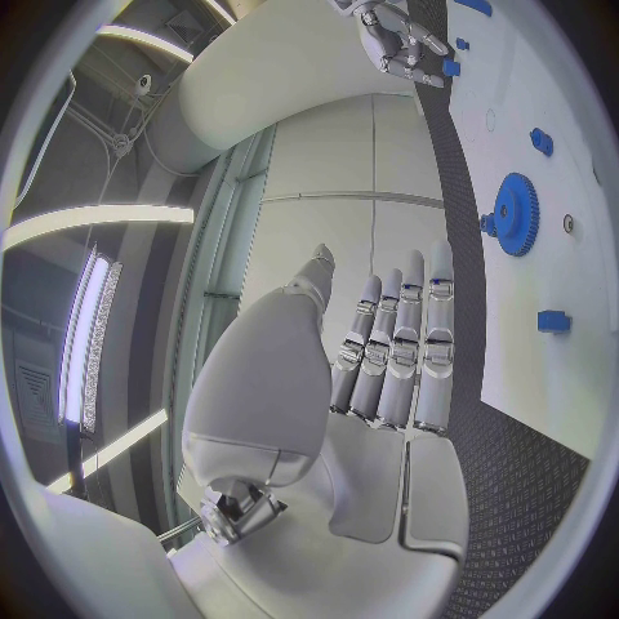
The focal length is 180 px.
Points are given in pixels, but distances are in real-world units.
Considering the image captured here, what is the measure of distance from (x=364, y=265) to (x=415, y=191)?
18.58 inches

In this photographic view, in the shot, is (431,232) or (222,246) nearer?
(431,232)

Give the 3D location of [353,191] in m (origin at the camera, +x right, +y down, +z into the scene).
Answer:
(0.240, -0.550, 0.883)

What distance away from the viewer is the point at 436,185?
743mm

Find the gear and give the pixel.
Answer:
[515, 213]

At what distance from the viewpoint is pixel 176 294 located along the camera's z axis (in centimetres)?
124.0

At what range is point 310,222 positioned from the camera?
951 millimetres

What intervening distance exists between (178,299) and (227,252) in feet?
1.894

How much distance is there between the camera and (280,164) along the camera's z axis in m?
1.042

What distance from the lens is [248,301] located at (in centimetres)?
104.3

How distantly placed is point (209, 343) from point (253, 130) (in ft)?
5.171

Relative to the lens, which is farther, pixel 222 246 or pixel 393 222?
pixel 222 246

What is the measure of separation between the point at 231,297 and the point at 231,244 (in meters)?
0.414

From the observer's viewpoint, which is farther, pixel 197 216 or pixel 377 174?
pixel 197 216

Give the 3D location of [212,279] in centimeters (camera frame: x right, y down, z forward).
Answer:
(-98.7, -26.9, 156.6)

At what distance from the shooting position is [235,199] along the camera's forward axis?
5.085ft

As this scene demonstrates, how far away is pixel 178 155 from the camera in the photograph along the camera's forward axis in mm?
1042

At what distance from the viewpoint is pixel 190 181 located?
53.19 inches
